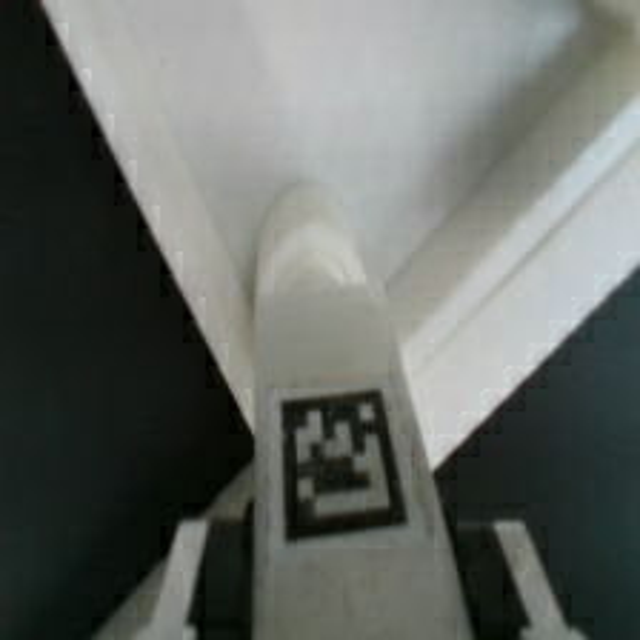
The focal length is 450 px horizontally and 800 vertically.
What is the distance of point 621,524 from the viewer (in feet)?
0.65

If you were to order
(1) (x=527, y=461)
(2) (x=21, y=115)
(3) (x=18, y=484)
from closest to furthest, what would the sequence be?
1. (2) (x=21, y=115)
2. (3) (x=18, y=484)
3. (1) (x=527, y=461)

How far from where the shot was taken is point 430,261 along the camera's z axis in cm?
14.7

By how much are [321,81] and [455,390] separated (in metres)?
0.07

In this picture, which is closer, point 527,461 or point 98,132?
point 98,132

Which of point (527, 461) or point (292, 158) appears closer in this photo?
point (292, 158)

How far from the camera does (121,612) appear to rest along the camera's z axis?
172mm

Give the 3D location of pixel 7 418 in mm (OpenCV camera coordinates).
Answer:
(-107, 20, 152)

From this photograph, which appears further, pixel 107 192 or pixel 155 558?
pixel 155 558

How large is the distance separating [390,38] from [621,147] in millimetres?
68

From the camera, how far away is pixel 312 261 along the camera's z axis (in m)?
0.11

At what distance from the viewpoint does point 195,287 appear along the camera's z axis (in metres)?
0.12

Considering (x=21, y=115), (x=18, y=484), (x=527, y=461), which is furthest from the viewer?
(x=527, y=461)

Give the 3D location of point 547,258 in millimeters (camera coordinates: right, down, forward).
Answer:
(65, -9, 132)

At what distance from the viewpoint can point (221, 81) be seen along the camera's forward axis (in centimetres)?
13.5

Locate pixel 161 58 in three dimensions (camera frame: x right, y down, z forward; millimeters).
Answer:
(-47, -42, 132)

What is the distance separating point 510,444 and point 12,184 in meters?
0.18

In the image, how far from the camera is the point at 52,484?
15.9 cm

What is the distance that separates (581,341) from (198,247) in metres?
0.14

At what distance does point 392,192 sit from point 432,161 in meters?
0.01

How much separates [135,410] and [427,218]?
10.7 centimetres

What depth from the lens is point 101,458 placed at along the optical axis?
6.26 inches

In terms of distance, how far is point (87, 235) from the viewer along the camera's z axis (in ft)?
0.46
